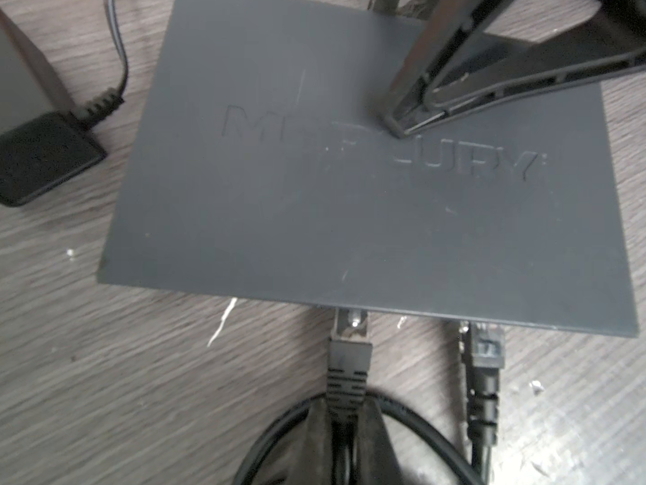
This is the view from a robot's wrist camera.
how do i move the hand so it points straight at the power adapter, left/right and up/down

left by 9.7 centimetres; up by 7.7 centimetres

